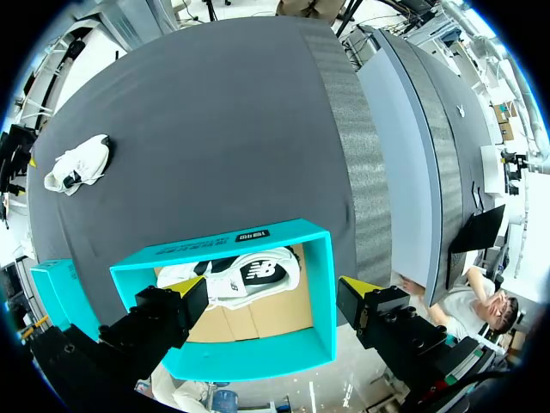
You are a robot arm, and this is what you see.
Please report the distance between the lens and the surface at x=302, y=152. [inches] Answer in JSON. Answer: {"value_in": 14.6}
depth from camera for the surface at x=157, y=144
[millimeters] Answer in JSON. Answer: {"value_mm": 329}
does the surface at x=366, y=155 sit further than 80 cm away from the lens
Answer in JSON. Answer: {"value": false}
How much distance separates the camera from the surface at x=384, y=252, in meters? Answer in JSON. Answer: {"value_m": 0.422}
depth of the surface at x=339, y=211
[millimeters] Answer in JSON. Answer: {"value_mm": 389}
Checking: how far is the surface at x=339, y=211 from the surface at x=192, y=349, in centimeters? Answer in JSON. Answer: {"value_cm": 51.9}
